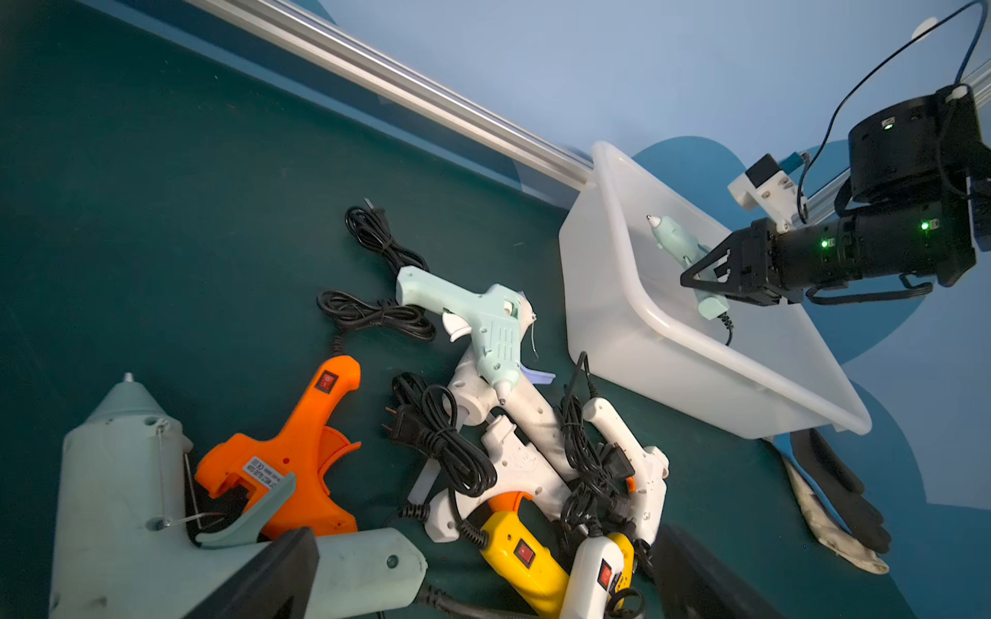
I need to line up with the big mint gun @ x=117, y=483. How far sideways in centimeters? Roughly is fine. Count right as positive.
-16
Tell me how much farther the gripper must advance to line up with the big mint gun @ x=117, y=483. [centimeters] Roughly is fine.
4
